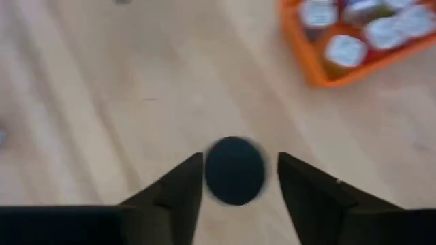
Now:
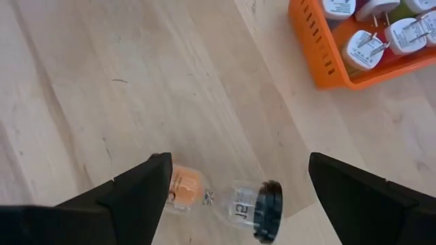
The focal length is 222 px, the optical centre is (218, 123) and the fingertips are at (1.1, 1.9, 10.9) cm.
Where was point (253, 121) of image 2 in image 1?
[258, 123]
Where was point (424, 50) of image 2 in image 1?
[401, 43]
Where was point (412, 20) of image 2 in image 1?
[388, 19]
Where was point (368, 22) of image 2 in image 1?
[352, 24]
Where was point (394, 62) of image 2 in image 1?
[376, 57]
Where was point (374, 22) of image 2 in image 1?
[357, 23]
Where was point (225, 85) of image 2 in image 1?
[232, 95]
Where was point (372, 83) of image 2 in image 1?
[354, 78]
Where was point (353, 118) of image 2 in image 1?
[349, 109]
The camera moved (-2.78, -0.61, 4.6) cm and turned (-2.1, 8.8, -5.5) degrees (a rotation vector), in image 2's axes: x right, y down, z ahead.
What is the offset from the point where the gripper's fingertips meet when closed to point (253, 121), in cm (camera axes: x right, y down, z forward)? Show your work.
Match in image 1: (258, 123)
Lens distortion: small
Corrected for the turn = (258, 123) rotated by (2.1, -8.8, 5.5) degrees = (224, 117)
Disparity in x = 224 − 253 = -29 px
Pixels from centre = 224 − 218 = 6 px
Depth = (focal length × move right − pixels from centre × move ahead) / disparity = (222 × (-2.78) − 6 × 4.6) / (-29) = (-617.16 − 27.6) / (-29) = -644.76 / (-29) = 22.2 cm
Right of the camera = (x − centre x) × depth / focal length = (253 − 218) × 22.2 / 222 = 3.5 cm
Down from the camera = (y − centre y) × depth / focal length = (121 − 123) × 22.2 / 222 = -0.2 cm
Offset = (right, down, depth) − fingertips = (3.5, -0.2, 22.2) − (1.1, 1.9, 10.9) = (2.4, -2.1, 11.3) cm
Would closing now pinch that exact spot? no
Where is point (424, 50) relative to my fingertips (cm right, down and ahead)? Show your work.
Match in image 1: (401, 43)
Lens distortion: small
Corrected for the turn = (401, 43) rotated by (2.1, -8.8, 5.5) degrees = (358, 57)
Disparity in x = 358 − 424 = -66 px
Pixels from centre = 358 − 218 = 140 px
Depth = (focal length × move right − pixels from centre × move ahead) / disparity = (222 × (-2.78) − 140 × 4.6) / (-66) = (-617.16 − 644) / (-66) = -1261.16 / (-66) = 19.1 cm
Right of the camera ≈ 18.0 cm
Down from the camera ≈ -6.4 cm
Offset = (right, down, depth) − fingertips = (18.0, -6.4, 19.1) − (1.1, 1.9, 10.9) = (16.9, -8.3, 8.2) cm
Would closing now pinch that exact spot? no
